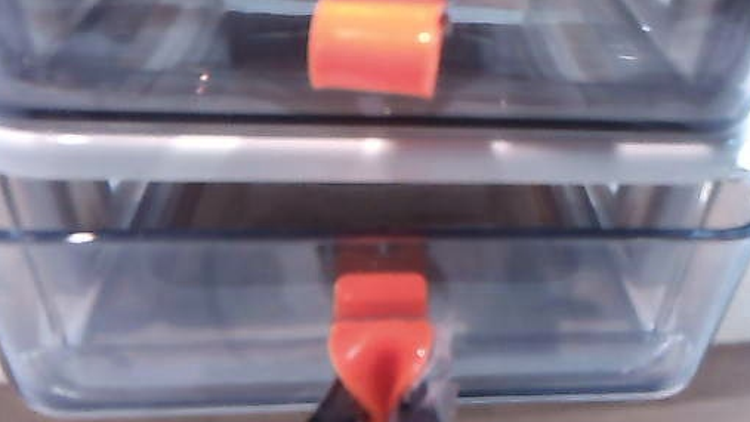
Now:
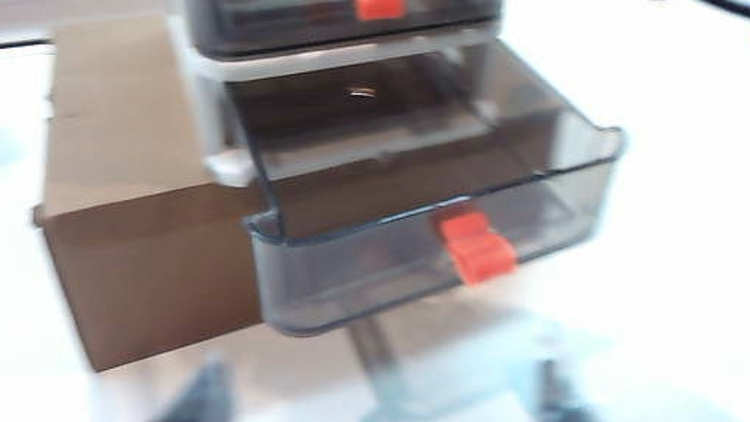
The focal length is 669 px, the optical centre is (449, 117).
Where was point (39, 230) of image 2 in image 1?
out of view
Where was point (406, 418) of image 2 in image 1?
out of view
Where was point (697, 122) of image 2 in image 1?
out of view
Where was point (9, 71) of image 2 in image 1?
hidden
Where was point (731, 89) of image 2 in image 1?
out of view
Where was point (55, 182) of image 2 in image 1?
out of view
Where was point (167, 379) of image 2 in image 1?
out of view
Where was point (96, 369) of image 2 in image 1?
out of view
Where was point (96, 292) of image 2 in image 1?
out of view
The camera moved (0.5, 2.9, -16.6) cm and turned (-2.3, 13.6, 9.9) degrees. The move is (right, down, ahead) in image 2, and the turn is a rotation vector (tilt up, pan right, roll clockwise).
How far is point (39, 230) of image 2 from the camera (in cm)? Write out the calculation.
Same point in image 1: out of view, so can't triangulate
Depth: about 26.0 cm
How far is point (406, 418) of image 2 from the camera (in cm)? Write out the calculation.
Same point in image 1: out of view, so can't triangulate
Depth: about 29.6 cm
